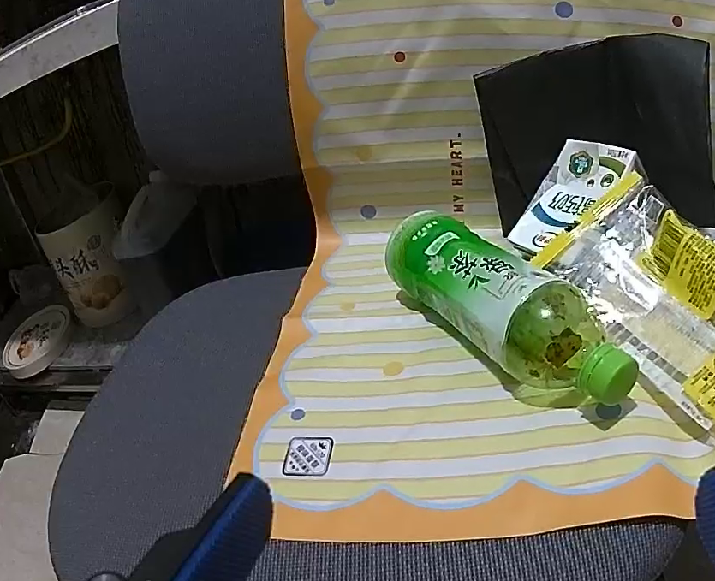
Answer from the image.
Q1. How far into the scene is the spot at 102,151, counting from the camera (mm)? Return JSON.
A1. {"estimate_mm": 1008}

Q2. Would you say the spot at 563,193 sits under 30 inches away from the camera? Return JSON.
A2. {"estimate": true}

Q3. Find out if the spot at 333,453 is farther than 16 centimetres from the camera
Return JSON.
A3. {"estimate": true}

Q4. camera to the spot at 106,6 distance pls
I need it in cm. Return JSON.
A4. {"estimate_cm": 50.3}

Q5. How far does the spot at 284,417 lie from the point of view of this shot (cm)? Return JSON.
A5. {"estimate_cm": 33.8}

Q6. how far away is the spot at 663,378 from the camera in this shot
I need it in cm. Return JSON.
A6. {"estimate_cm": 27.0}

